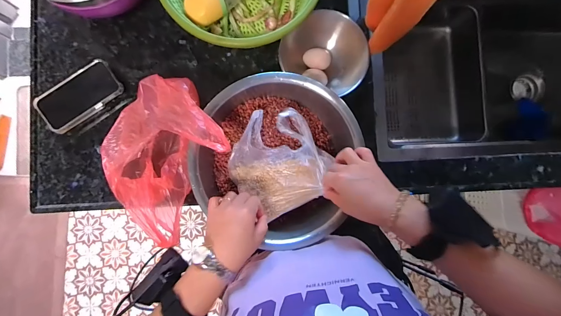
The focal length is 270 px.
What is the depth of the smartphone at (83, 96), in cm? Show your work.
Edges: (43, 120), (114, 74)
Physical size across the line of sight ≈ 16.3 cm
Size in the image = √((114 - 43)² + (120 - 74)²) = 85 px
Depth = focal length · physical size / size in the image = 270 · 16.3 / 85 = 51.8 cm
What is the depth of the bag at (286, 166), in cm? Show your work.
Edges: (253, 111), (318, 197)
Physical size across the line of sight ≈ 19.1 cm
Size in the image = √((318 - 253)² + (197 - 111)²) = 108 px
Depth = focal length · physical size / size in the image = 270 · 19.1 / 108 = 47.8 cm
